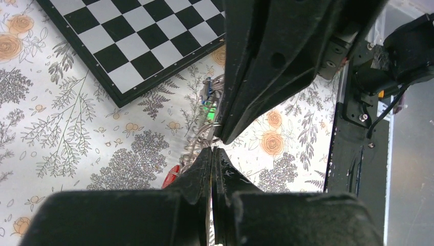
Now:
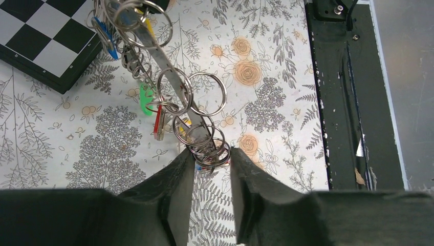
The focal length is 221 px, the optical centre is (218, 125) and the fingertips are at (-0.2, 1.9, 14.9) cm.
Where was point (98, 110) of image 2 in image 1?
[139, 130]
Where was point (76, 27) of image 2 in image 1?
[150, 58]
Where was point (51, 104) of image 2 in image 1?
[104, 110]
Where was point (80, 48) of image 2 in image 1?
[147, 76]
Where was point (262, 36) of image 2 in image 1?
[294, 117]
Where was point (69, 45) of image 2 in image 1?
[140, 71]
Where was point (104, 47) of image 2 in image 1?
[166, 80]
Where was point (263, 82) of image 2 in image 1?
[283, 156]
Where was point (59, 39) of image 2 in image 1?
[134, 63]
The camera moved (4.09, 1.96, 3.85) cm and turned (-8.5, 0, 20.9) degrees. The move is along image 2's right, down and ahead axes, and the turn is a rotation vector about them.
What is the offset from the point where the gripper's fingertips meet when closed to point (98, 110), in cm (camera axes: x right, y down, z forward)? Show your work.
Same point in image 1: (139, 130)
Lens distortion: small
Without the rotation = (139, 130) rotated by (8.5, 0, -20.9) degrees = (140, 126)
Shift in x = 140 − 98 = 42 px
Pixels from centre = 140 − 218 = -78 px
Depth = (focal length × move right − pixels from centre × move ahead) ÷ shift = (221 × 4.09 − (-78) × 3.85) ÷ 42 = (903.89 − (-300.3)) ÷ 42 = 1204.19 ÷ 42 = 28.7 cm
Right of the camera ≈ -15.8 cm
Down from the camera ≈ -1.9 cm
From the fingertips = (right, down, depth) − fingertips = (-15.8, -1.9, 28.7) − (-0.2, 1.9, 14.9) = (-15.6, -3.8, 13.8) cm
Between the fingers? no
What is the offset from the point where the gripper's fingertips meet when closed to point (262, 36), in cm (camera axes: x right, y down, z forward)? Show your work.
Same point in image 1: (294, 117)
Lens distortion: small
Without the rotation = (294, 117) rotated by (8.5, 0, -20.9) degrees = (282, 57)
Shift in y = 57 − 36 = 21 px
Pixels from centre = 57 − 125 = -68 px
Depth = (focal length × move down − pixels from centre × move ahead) ÷ shift = (221 × 1.96 − (-68) × 3.85) ÷ 21 = (433.16 − (-261.8)) ÷ 21 = 694.96 ÷ 21 = 33.1 cm
Right of the camera ≈ 6.8 cm
Down from the camera ≈ -13.4 cm
From the fingertips = (right, down, depth) − fingertips = (6.8, -13.4, 33.1) − (-0.2, 1.9, 14.9) = (7.0, -15.3, 18.2) cm
Between the fingers? no
